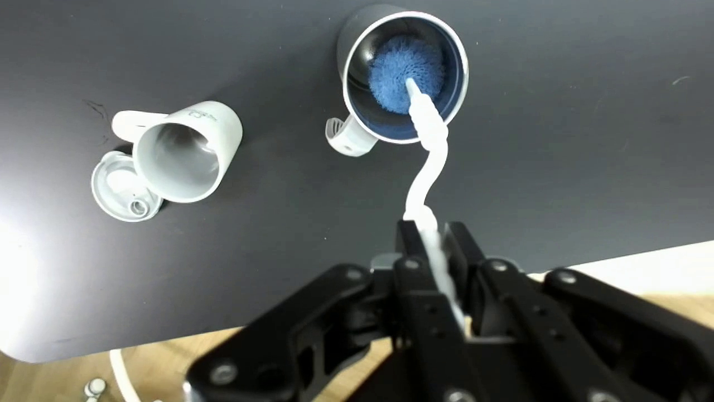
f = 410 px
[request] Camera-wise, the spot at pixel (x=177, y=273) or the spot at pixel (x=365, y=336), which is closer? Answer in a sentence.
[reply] Looking at the spot at pixel (x=177, y=273) and the spot at pixel (x=365, y=336), what sits nearer the lens is the spot at pixel (x=365, y=336).
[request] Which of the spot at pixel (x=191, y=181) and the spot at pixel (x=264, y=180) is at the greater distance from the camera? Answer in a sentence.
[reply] Comparing the spot at pixel (x=264, y=180) and the spot at pixel (x=191, y=181), the more distant object is the spot at pixel (x=264, y=180).
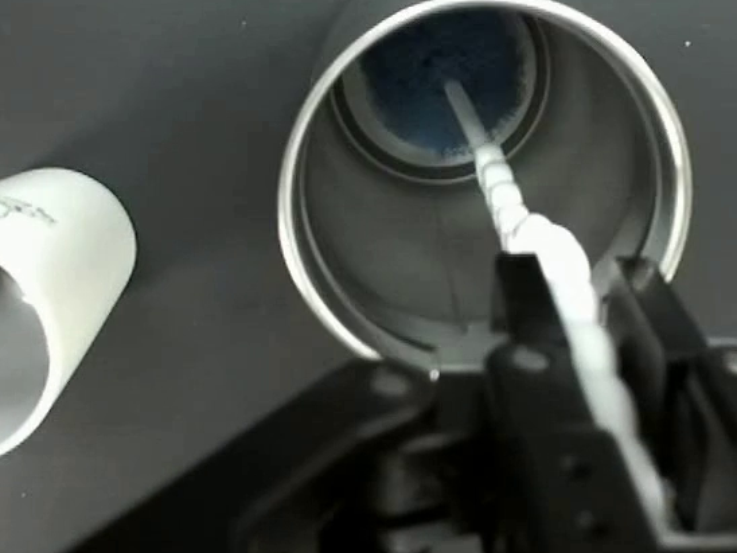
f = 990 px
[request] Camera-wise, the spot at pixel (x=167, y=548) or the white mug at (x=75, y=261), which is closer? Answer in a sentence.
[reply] Looking at the spot at pixel (x=167, y=548) and the white mug at (x=75, y=261), what sits nearer the lens is the spot at pixel (x=167, y=548).
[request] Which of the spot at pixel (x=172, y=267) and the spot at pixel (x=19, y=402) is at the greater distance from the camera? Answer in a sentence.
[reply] Comparing the spot at pixel (x=19, y=402) and the spot at pixel (x=172, y=267), the more distant object is the spot at pixel (x=172, y=267).
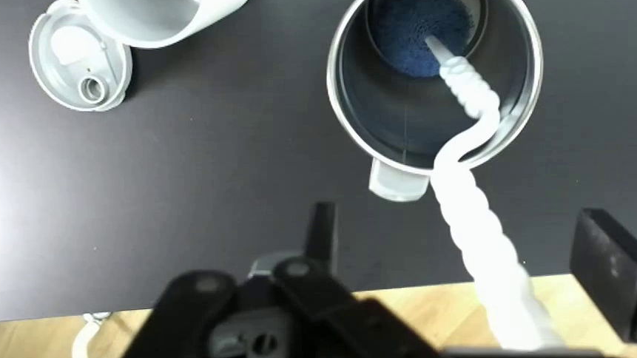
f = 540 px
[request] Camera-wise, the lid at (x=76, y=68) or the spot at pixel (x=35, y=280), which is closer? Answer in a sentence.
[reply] Looking at the lid at (x=76, y=68) and the spot at pixel (x=35, y=280), what sits nearer the lens is the lid at (x=76, y=68).
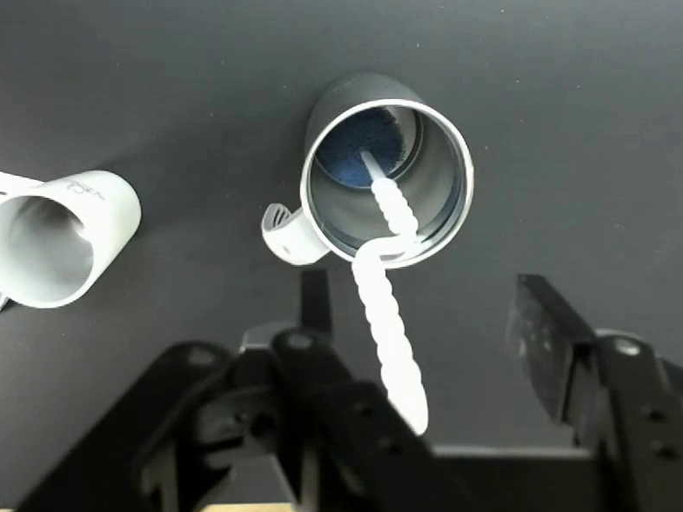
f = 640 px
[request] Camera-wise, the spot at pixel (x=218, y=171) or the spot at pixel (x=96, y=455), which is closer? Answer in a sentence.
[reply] Looking at the spot at pixel (x=218, y=171) and the spot at pixel (x=96, y=455), what sits nearer the lens is the spot at pixel (x=96, y=455).
